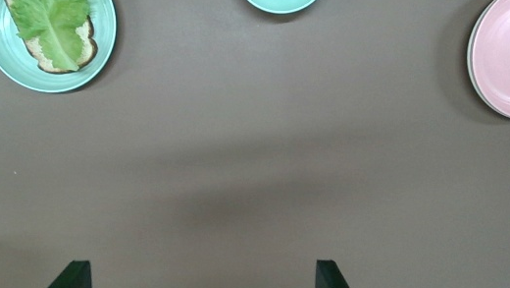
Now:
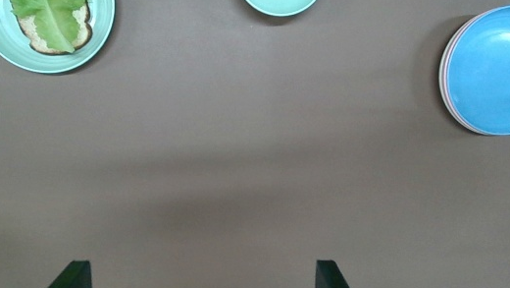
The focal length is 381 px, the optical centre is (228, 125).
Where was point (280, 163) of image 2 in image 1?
[298, 166]
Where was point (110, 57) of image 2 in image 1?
[117, 71]
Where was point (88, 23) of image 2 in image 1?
[92, 38]
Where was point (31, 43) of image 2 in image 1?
[39, 64]
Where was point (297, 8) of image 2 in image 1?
[304, 2]
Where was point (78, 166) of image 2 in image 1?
[95, 182]
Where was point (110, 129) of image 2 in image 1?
[123, 143]
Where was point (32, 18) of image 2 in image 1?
[38, 39]
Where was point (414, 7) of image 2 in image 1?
out of view
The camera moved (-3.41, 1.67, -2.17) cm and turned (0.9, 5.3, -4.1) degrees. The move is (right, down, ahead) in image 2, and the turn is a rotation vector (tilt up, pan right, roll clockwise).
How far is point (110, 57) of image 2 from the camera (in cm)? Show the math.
Same point in image 1: (117, 71)
Lens distortion: small
With the camera's turn undone = (117, 71) rotated by (-0.9, -5.3, 4.1) degrees = (82, 66)
Disparity in x = 82 − 110 = -28 px
Pixels from centre = 82 − 228 = -146 px
Depth = (focal length × move right − pixels from centre × move ahead) ÷ disparity = (381 × (-3.41) − (-146) × (-2.17)) ÷ (-28) = (-1299.21 − 316.82) ÷ (-28) = -1616.03 ÷ (-28) = 57.7 cm
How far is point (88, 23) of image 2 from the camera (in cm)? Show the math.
Same point in image 1: (92, 38)
Lens distortion: small
With the camera's turn undone = (92, 38) rotated by (-0.9, -5.3, 4.1) degrees = (58, 30)
Disparity in x = 58 − 88 = -30 px
Pixels from centre = 58 − 228 = -170 px
Depth = (focal length × move right − pixels from centre × move ahead) ÷ disparity = (381 × (-3.41) − (-170) × (-2.17)) ÷ (-30) = (-1299.21 − 368.9) ÷ (-30) = -1668.11 ÷ (-30) = 55.6 cm
